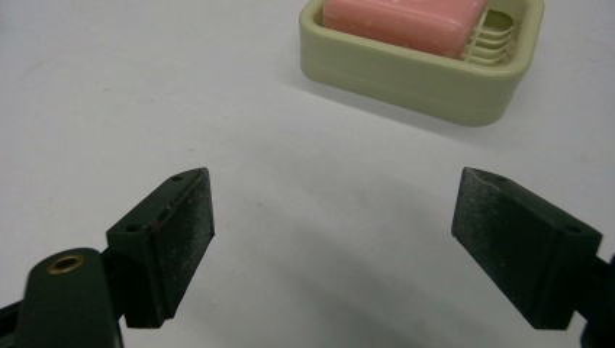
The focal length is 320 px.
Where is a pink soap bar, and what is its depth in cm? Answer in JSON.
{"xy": [428, 25], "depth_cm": 15.2}
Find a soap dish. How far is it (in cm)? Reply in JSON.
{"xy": [457, 90], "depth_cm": 15.5}
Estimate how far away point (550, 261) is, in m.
0.07
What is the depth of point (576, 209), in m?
0.14
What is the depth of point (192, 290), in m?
0.13
